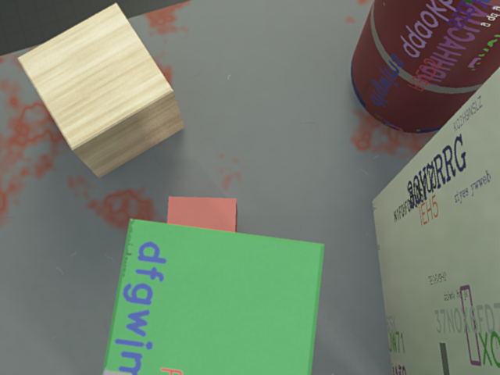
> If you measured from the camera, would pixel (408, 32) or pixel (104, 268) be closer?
Pixel (408, 32).
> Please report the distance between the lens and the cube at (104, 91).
27.1 cm.
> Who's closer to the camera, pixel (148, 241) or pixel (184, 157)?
Pixel (148, 241).
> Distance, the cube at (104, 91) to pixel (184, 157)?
6.2 cm.
